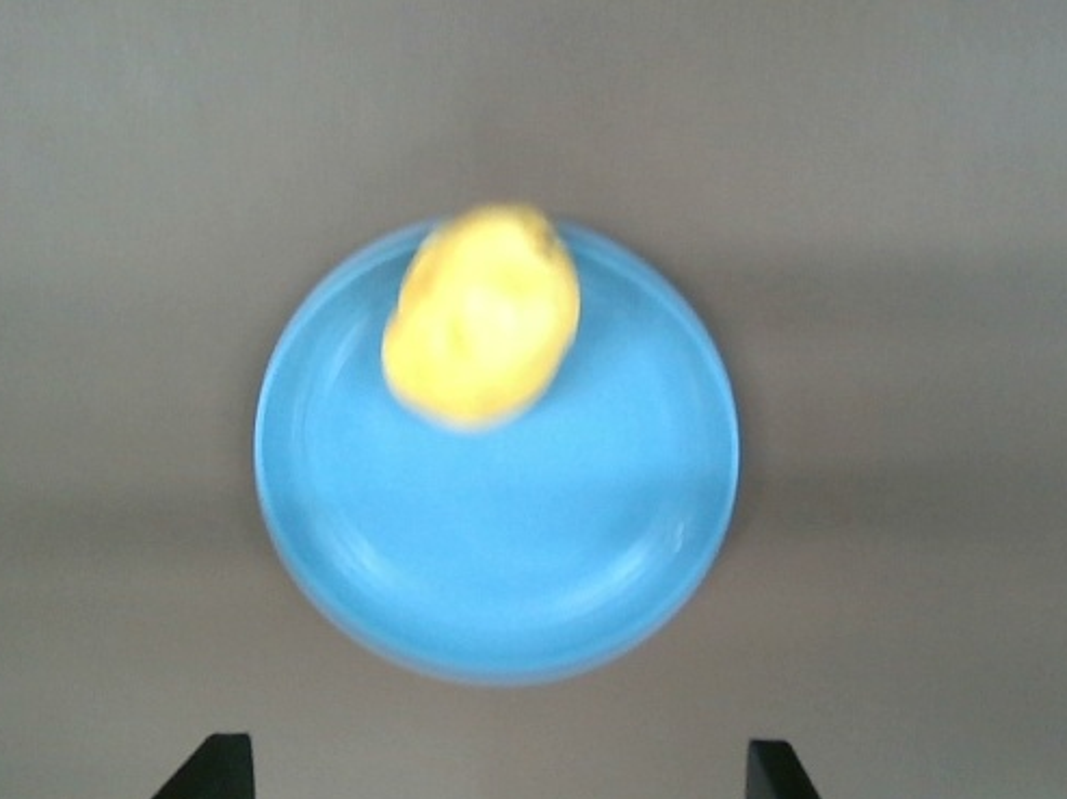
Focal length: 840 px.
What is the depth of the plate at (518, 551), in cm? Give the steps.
Physical span ≈ 19.9 cm
Edge pixels: (256, 452), (736, 452)
Span in the image = 736 - 256 = 480 px
Distance = focal length · physical span / span in the image = 840 · 19.9 / 480 = 34.8 cm
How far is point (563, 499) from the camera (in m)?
0.364
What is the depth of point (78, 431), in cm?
35.9
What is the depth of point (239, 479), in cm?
36.7
